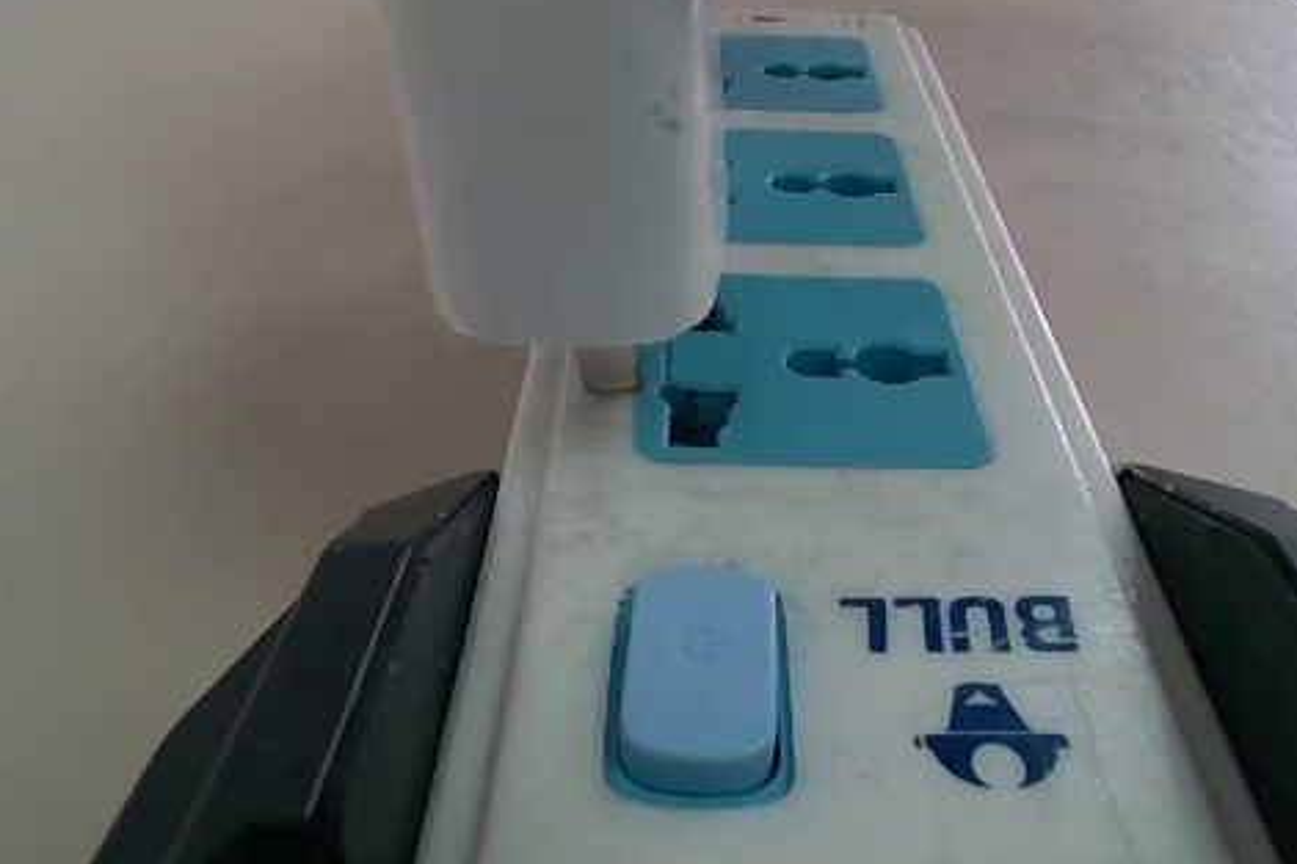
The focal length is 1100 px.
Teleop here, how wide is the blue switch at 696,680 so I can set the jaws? 0.5 inches
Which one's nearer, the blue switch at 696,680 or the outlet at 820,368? The blue switch
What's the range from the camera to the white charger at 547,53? 2.7 inches
